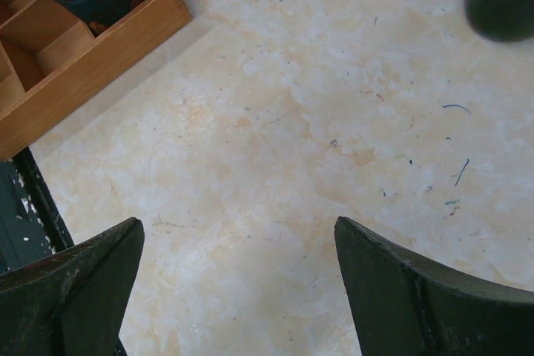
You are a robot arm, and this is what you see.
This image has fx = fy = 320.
If the green bottle near (506,20) swapped spots with whatever lies at the centre of the frame, would the centre item head left or right?
A. left B. right
=> B. right
If the camera had to face the wooden tray near (24,63) squarely, which way would it rotate, right or left?
A. left B. right
=> A. left
